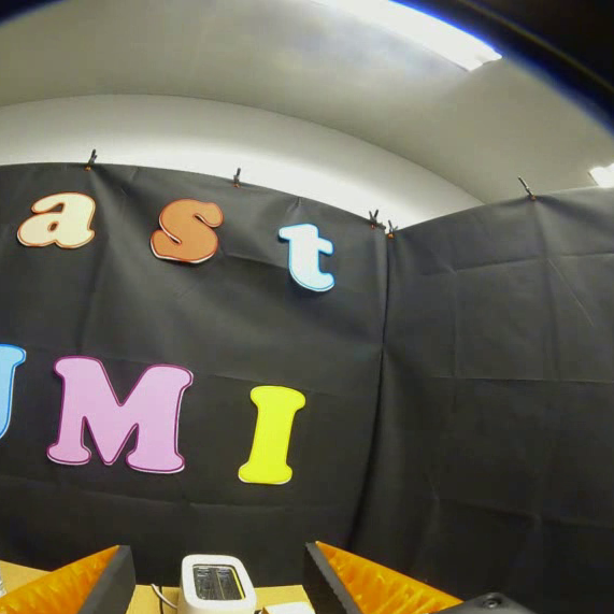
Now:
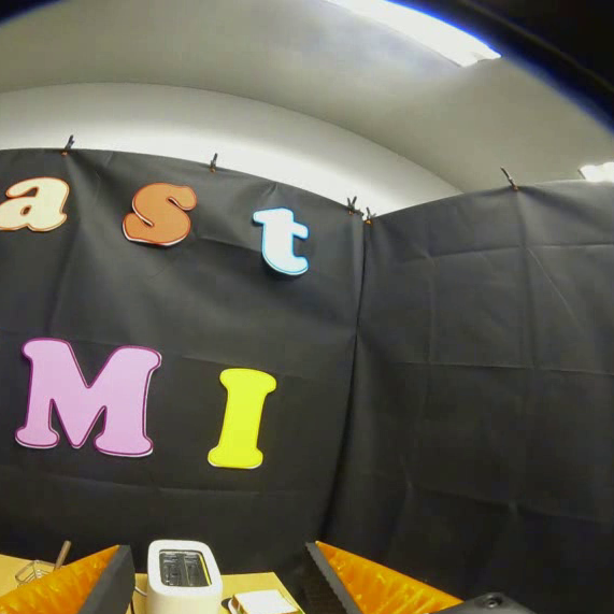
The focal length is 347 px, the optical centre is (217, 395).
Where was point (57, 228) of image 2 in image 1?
[85, 245]
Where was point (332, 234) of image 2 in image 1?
[356, 249]
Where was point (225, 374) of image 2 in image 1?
[255, 392]
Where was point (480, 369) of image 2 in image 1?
[503, 382]
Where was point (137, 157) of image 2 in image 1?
[161, 172]
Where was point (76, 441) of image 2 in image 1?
[109, 458]
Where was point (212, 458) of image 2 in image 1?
[243, 474]
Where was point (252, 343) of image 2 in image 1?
[281, 360]
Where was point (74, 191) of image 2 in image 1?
[101, 207]
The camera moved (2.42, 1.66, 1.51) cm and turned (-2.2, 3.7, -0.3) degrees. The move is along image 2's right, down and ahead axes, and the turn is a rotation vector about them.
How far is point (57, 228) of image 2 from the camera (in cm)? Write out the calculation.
Same point in image 1: (85, 245)
Lens distortion: too large to triangulate
Depth ≈ 88.4 cm
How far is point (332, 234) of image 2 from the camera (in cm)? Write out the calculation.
Same point in image 1: (356, 249)
Lens distortion: too large to triangulate
Depth ≈ 119.2 cm
